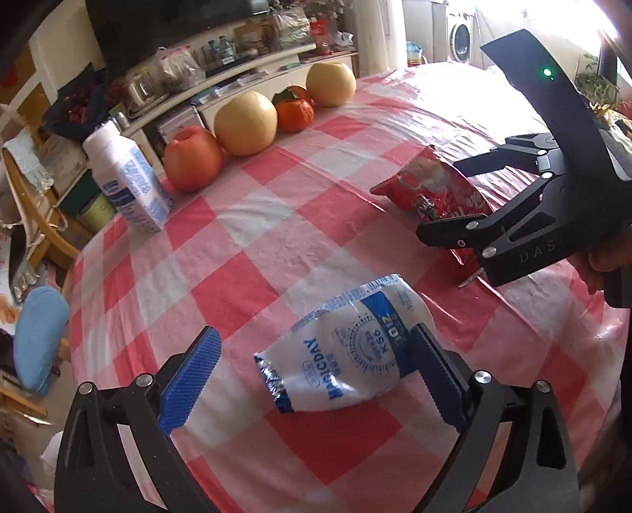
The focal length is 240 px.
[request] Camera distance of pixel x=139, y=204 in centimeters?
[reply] 19.7 centimetres.
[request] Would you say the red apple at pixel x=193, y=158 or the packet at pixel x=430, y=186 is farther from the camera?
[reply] The red apple.
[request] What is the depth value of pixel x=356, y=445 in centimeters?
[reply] 10.3 centimetres.
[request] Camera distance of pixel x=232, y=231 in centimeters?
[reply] 20.6 centimetres.
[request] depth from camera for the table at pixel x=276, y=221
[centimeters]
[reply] 20.3 centimetres.
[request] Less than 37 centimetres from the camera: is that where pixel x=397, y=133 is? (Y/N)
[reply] Y.
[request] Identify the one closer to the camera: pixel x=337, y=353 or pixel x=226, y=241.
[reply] Pixel x=337, y=353.
